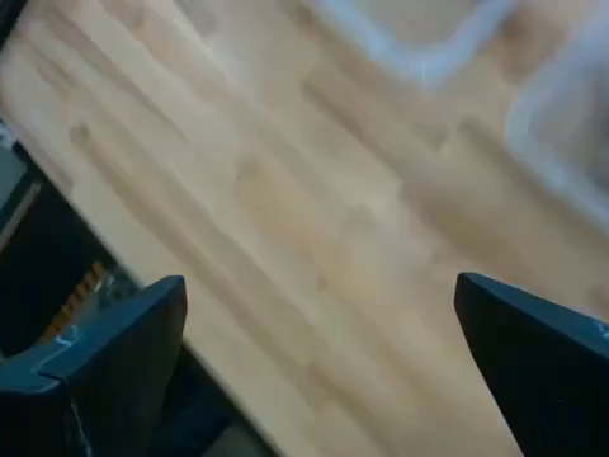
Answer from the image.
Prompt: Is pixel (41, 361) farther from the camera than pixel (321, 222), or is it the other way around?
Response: pixel (321, 222)

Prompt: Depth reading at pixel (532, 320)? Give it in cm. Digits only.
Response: 8.0

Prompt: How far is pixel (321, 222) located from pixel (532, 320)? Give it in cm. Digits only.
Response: 36.7

